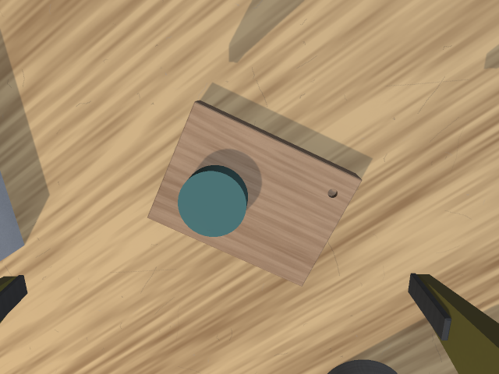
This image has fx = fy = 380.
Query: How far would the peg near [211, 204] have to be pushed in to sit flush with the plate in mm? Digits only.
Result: 14
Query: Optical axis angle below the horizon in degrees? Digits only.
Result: 75
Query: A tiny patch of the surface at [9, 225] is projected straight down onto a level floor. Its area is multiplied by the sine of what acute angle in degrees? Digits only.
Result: 0
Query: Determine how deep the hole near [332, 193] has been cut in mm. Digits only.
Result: 4
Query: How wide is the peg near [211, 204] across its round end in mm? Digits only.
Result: 34
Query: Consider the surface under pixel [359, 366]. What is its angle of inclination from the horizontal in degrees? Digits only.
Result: 90
